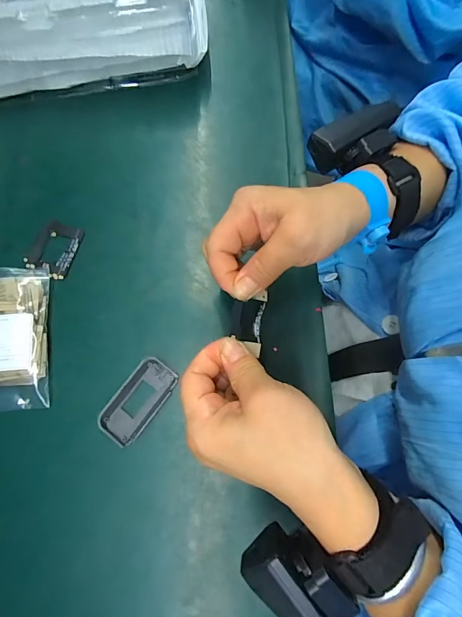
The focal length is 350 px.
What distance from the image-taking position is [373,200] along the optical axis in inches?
10.12

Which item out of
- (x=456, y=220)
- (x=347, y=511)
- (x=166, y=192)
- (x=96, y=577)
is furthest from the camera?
(x=166, y=192)

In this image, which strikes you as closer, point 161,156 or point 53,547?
point 53,547

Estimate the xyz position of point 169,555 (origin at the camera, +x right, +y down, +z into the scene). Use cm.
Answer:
(-5.1, 20.0, 28.7)

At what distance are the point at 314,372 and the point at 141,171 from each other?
0.28 m

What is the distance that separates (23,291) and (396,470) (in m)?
0.38

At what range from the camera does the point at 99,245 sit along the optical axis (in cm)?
35.0

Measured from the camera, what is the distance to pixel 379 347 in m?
0.35

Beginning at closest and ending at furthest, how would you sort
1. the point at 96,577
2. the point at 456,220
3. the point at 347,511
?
the point at 347,511, the point at 456,220, the point at 96,577

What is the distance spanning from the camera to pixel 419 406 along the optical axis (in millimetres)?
235

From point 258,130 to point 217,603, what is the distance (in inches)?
17.77

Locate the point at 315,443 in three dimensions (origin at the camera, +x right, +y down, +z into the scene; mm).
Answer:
(46, 74, 195)

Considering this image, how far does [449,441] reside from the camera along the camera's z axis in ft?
0.67

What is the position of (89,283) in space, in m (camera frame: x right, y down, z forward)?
(-0.142, -0.026, 0.341)

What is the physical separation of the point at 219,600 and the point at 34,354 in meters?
0.25

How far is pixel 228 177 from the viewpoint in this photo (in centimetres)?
37.0

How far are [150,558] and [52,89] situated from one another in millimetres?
484

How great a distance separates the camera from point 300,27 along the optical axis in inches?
21.62

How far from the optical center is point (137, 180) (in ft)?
1.23

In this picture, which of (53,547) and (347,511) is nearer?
(347,511)

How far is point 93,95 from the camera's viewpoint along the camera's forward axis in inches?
15.45

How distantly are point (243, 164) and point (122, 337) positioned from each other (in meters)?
0.23
